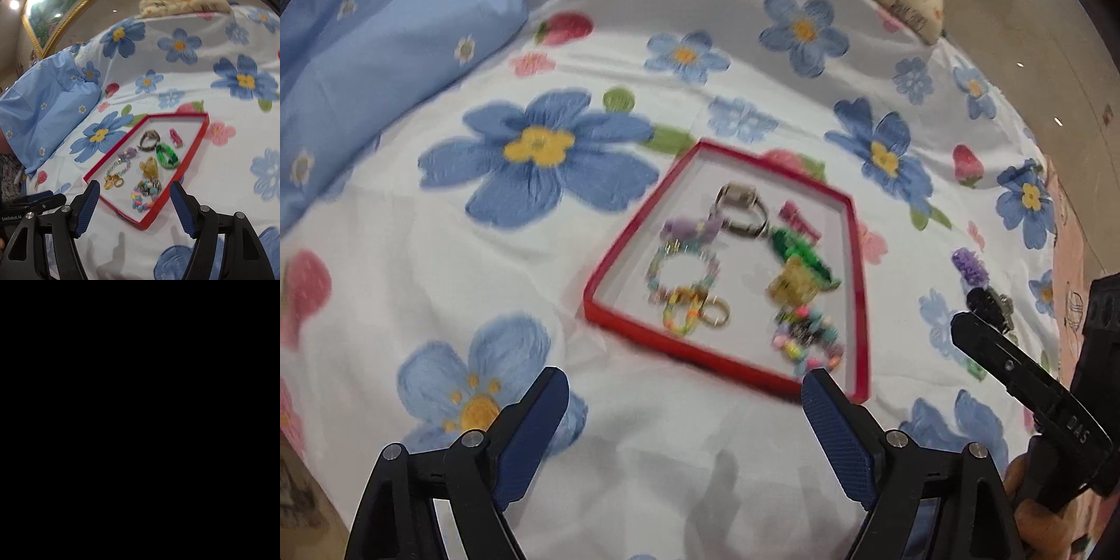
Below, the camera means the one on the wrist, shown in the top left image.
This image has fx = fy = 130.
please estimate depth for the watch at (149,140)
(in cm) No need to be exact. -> 36 cm.
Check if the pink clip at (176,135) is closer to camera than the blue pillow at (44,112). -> Yes.
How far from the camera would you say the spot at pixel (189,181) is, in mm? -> 205 mm.
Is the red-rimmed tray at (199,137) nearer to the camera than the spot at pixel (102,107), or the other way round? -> The red-rimmed tray at (199,137).
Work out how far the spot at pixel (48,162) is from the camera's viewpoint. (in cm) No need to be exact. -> 51 cm.
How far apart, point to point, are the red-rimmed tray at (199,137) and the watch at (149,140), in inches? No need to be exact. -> 6 in.
